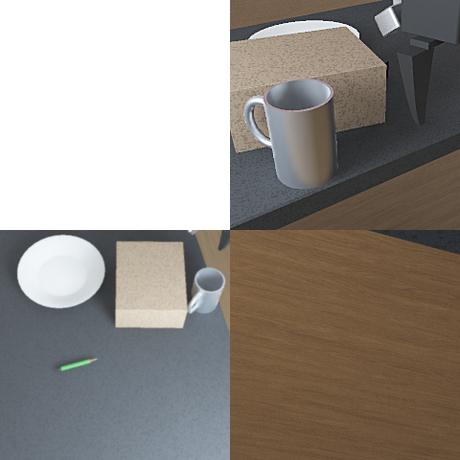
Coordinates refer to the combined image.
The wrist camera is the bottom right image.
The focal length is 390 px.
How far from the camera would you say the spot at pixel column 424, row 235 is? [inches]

5in.

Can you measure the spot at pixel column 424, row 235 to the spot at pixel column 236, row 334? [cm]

86cm.

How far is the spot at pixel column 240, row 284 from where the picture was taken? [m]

0.85m.

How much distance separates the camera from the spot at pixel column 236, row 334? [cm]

94cm.

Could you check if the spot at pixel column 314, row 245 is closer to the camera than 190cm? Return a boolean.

True

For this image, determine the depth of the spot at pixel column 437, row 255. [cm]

78cm.

